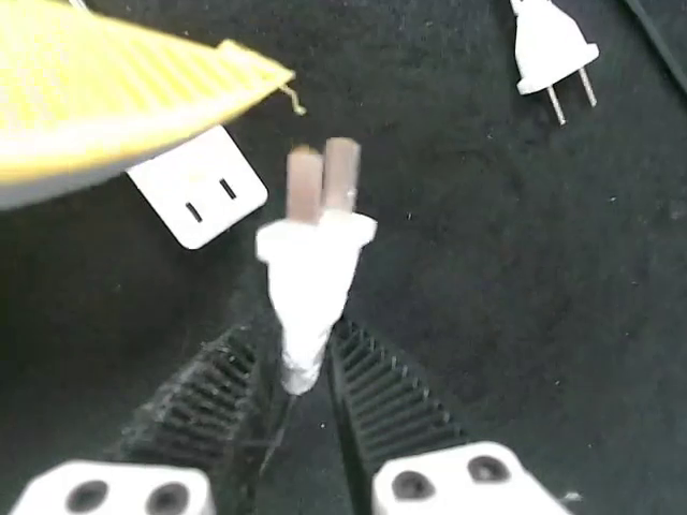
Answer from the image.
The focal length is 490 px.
Question: From where the camera stands, is the spot at x=594, y=471 or the spot at x=233, y=203 closer?
Answer: spot at x=233, y=203

Question: What depth does the camera see the spot at x=484, y=323 at? Give it in inches.
Answer: 7.1

Question: camera to the spot at x=517, y=341 distance pls
Give it in inches.
Answer: 7.2

Question: Find the depth of the spot at x=596, y=294. Give it in inches.
Answer: 7.3

Question: Distance of the spot at x=215, y=313 from the lens? Give it in inches.
Answer: 6.5

